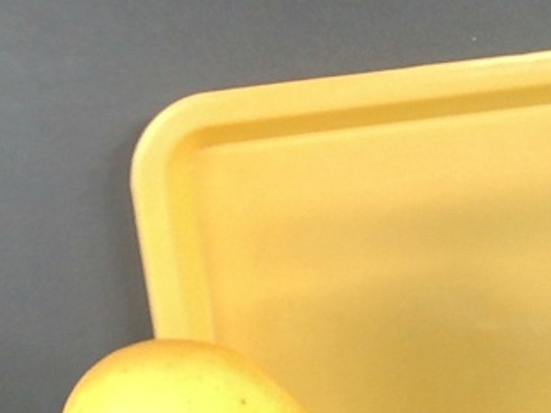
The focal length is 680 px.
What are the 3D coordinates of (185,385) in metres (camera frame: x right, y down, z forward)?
(-0.020, 0.039, 0.145)

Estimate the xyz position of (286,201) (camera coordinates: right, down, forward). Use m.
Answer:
(0.005, -0.002, 0.329)

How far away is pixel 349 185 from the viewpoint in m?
0.33

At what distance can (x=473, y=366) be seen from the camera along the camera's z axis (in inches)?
13.78

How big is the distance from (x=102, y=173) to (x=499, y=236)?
0.20 meters

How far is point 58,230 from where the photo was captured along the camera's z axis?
12.71 inches

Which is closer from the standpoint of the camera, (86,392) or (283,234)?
(86,392)

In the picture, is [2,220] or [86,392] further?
[2,220]

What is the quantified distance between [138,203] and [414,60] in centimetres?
14.7

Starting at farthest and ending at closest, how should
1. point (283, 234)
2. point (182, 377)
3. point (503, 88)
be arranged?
point (283, 234) > point (503, 88) > point (182, 377)

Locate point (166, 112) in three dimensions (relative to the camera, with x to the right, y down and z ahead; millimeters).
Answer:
(-47, -40, 293)

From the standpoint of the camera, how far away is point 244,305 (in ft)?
1.09

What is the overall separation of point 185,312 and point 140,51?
0.402ft

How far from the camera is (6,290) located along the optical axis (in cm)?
32.4

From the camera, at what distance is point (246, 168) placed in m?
0.33

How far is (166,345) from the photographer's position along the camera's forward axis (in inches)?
6.14

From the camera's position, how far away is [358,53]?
32.8 cm

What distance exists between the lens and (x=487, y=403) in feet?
1.16

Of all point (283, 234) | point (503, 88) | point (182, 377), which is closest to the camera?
point (182, 377)

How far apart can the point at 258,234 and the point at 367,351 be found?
0.271ft

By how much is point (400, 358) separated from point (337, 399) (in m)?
0.04

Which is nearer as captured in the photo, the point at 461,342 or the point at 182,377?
the point at 182,377

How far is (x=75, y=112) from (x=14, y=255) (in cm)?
7.5
